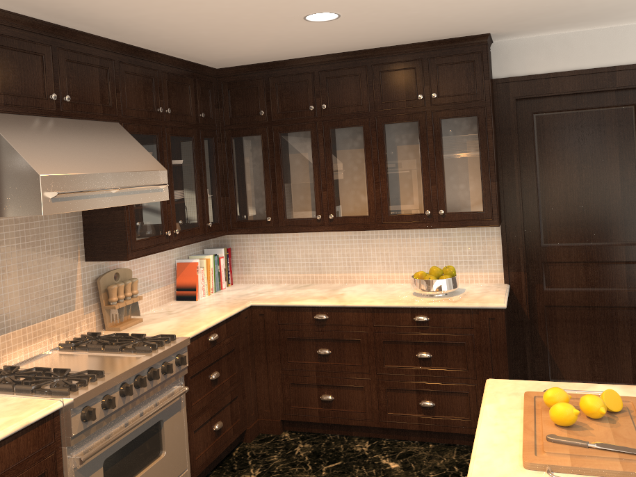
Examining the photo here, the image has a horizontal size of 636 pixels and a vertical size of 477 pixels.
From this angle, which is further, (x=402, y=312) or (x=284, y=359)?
(x=284, y=359)

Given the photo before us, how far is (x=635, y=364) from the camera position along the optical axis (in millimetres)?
4213

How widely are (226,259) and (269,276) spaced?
0.36 meters

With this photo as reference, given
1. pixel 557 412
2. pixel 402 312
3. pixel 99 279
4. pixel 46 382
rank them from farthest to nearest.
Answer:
pixel 402 312
pixel 99 279
pixel 46 382
pixel 557 412

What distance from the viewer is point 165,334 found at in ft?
11.2

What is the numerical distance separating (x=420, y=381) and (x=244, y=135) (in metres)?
2.11

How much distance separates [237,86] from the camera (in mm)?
4477

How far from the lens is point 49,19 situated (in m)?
2.85

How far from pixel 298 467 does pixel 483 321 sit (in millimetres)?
1424

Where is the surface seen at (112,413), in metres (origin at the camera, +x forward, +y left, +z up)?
(2.87, 0.93, -0.78)

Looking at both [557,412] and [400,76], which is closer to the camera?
[557,412]

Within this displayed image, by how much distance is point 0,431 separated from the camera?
233 centimetres

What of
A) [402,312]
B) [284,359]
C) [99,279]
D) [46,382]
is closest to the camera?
[46,382]

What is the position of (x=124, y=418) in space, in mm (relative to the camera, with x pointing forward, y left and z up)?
(2987, 909, -836)

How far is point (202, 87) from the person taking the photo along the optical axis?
14.2 feet

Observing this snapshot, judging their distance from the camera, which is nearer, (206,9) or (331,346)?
(206,9)

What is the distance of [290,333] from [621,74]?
2.77 meters

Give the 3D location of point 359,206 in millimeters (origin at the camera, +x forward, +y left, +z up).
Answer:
(4293, -292, 223)

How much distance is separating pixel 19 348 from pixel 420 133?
269cm

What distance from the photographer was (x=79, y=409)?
105 inches

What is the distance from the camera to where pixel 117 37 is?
3.30 meters

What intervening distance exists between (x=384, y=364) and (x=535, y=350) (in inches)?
45.4

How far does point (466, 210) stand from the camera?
405cm
